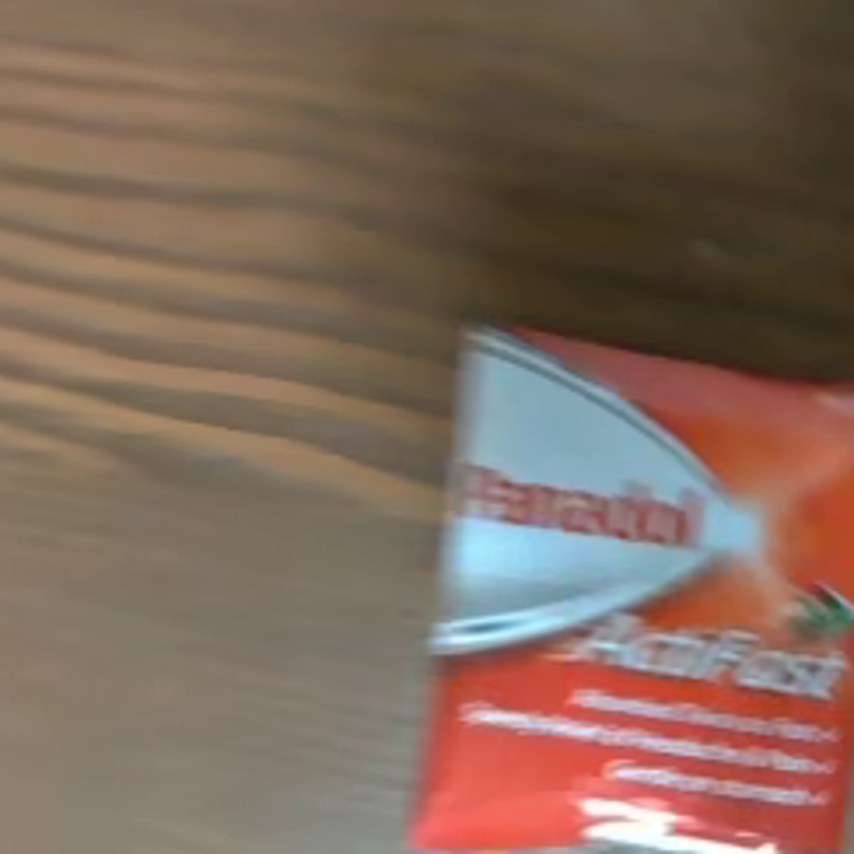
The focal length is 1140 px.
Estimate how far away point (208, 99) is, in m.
0.22
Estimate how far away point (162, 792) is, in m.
0.22
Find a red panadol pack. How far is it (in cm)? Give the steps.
Location: (670, 488)
Opposite edges: (629, 842), (690, 366)
Size in the image = sqrt((690 - 629)^2 + (842 - 366)^2) = 480 px
Actual size: about 7.4 cm
Depth = focal length * actual size / size in the image = 1140 * 7.4 / 480 = 17.6 cm
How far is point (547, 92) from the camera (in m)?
0.21
